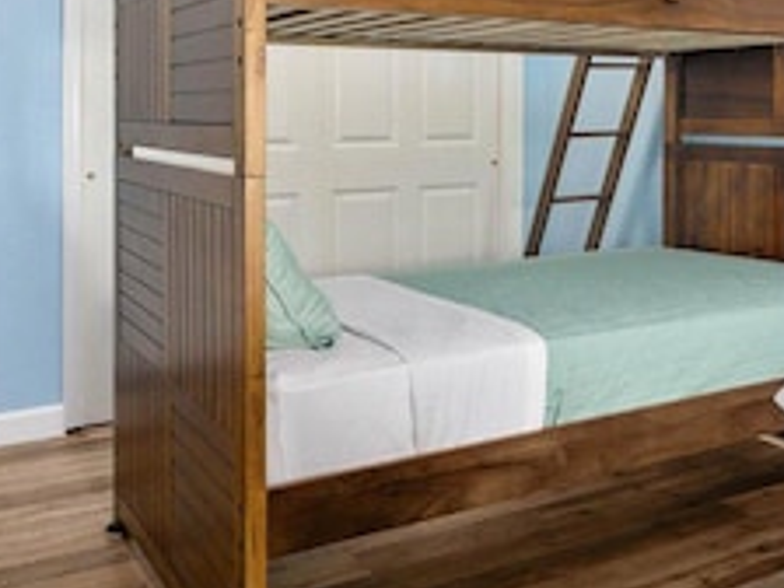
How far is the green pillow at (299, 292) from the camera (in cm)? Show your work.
Opposite edges: (276, 223), (280, 350)
True size ≈ 26.5 cm
Apparent size = sqrt((280 - 276)^2 + (350 - 223)^2) = 127 px
Focal length ≈ 1090 px
Distance from the camera = focal length * true size / apparent size = 1090 * 26.5 / 127 = 227.4 cm
